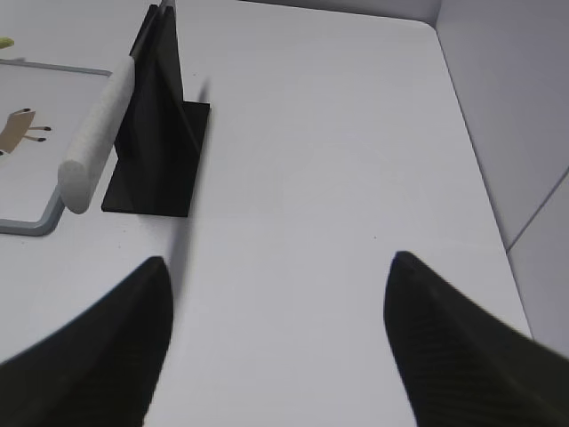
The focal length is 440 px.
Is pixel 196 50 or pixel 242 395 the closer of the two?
pixel 242 395

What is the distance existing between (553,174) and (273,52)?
0.360 m

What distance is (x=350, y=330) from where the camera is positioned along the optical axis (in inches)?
13.99

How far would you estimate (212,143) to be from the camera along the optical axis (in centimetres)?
46.5

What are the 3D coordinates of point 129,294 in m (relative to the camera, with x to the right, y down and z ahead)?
(-0.034, 0.021, 0.094)

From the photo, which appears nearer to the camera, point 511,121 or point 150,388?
point 150,388

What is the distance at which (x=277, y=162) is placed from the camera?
18.06 inches

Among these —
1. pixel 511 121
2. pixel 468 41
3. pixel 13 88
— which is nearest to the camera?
pixel 511 121

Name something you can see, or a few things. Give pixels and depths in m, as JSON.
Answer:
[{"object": "handle", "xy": [99, 133], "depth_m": 0.267}, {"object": "side wall", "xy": [524, 107], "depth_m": 0.408}]

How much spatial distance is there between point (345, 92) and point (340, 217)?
0.190 m

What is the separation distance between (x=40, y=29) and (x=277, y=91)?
30.8cm

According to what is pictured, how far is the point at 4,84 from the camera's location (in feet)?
1.570

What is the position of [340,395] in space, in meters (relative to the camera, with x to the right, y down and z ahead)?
(0.040, 0.147, 0.325)

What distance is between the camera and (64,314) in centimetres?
34.0

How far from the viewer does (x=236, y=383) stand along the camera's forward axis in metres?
0.323

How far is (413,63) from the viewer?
58.8 cm

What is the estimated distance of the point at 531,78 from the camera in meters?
0.401

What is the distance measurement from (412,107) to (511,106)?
0.124 metres
